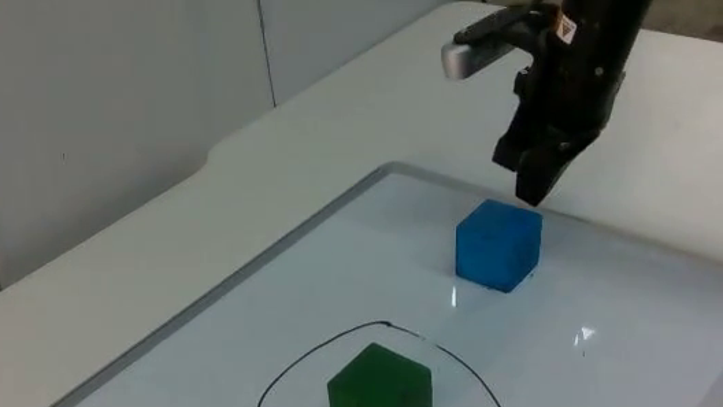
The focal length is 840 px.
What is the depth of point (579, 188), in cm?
77.5
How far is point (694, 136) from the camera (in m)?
0.82
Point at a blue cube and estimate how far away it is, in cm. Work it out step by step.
Pixel: (500, 245)
Edges: (457, 234), (539, 257)
Size in pixels = √((539 - 457)² + (257 - 234)²) = 85 px
Physical size ≈ 7.1 cm
Depth = focal length × physical size / size in pixels = 840 × 7.1 / 85 = 70.2 cm
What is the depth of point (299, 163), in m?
0.89
